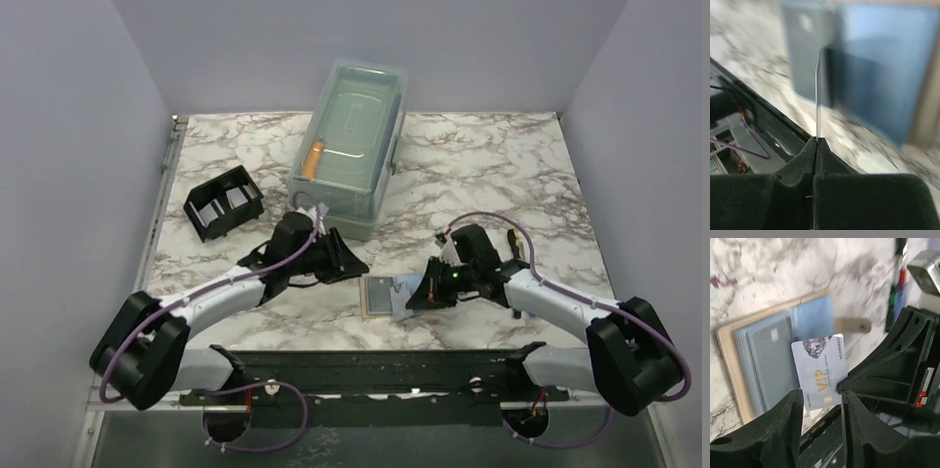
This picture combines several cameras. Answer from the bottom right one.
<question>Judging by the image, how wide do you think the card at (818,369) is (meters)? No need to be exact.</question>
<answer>0.05 m</answer>
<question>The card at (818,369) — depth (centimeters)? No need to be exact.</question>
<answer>26 cm</answer>
